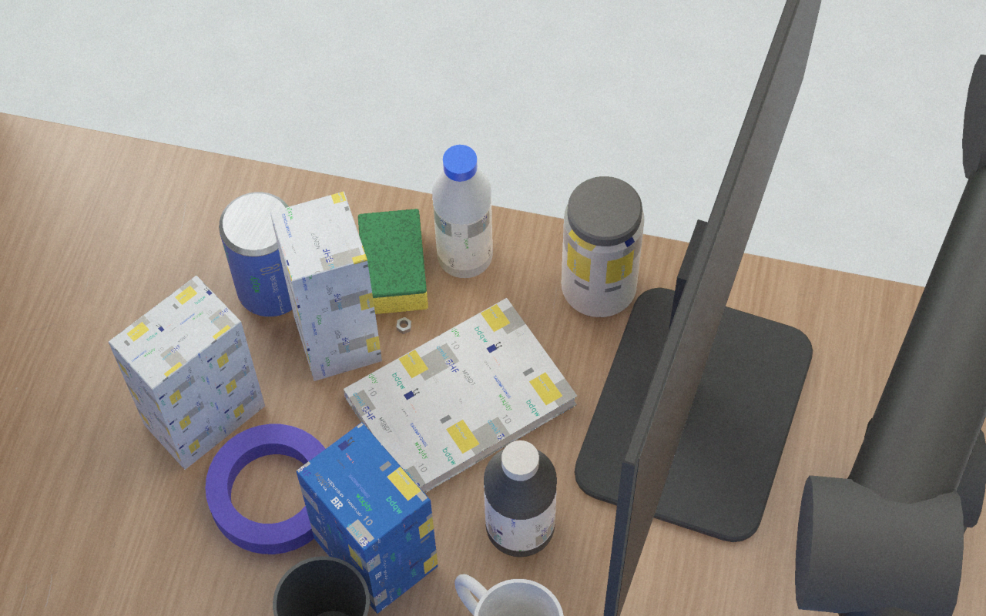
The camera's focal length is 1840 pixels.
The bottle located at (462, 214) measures 0.05 m across.
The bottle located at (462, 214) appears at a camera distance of 1.63 m.
